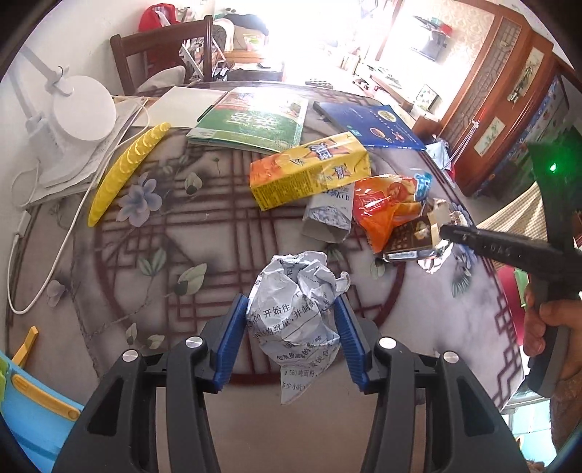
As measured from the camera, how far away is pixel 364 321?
0.301 ft

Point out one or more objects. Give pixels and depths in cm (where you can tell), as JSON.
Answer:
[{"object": "yellow strip", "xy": [124, 171], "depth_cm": 23.3}, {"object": "crumpled white printed paper ball", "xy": [297, 313], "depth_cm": 9.4}, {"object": "yellow carton", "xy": [309, 169], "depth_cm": 21.8}, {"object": "white lamp", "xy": [76, 109]}]

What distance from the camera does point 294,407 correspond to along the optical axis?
0.540 feet

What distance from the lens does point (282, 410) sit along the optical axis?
0.529 feet

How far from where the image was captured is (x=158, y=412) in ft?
0.441

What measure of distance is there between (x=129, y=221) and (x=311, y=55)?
491.0cm

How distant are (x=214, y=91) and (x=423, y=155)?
0.525 m

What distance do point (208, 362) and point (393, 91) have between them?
318.2 centimetres

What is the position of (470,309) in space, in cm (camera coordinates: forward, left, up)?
(25.1, -27.4, -9.8)

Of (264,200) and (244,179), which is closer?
(264,200)

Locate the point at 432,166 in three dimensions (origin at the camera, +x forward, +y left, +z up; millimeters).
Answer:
(431, -335, 187)

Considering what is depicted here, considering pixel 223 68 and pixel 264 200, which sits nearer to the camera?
pixel 264 200

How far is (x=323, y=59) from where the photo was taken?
323.6 centimetres

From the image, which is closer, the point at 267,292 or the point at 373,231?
the point at 267,292

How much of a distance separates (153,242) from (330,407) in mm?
253

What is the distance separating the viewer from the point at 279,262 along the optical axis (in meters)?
0.112

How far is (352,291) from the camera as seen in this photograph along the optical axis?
0.235m

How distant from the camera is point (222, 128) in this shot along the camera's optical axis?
12.66 inches
